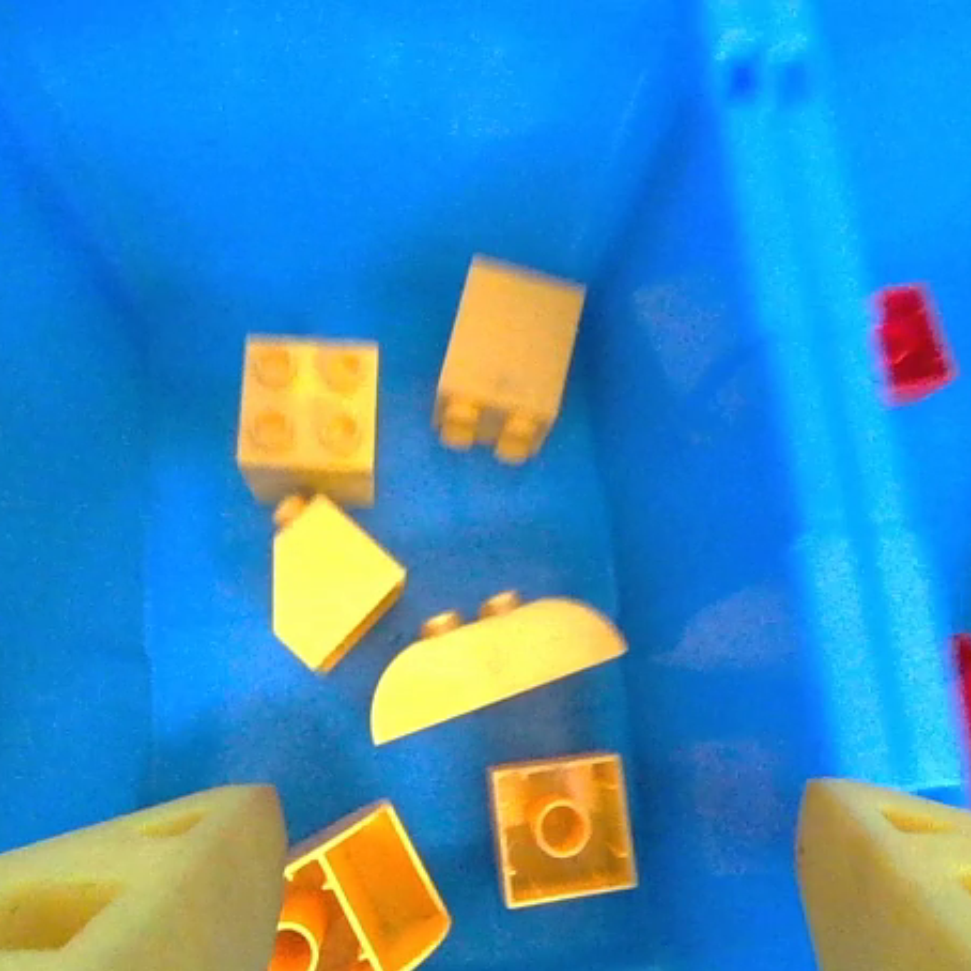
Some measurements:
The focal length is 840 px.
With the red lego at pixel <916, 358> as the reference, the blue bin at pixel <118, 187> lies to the left in the picture.
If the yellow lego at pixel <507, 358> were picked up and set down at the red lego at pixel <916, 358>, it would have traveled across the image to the right.
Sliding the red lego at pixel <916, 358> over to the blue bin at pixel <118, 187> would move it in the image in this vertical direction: up.
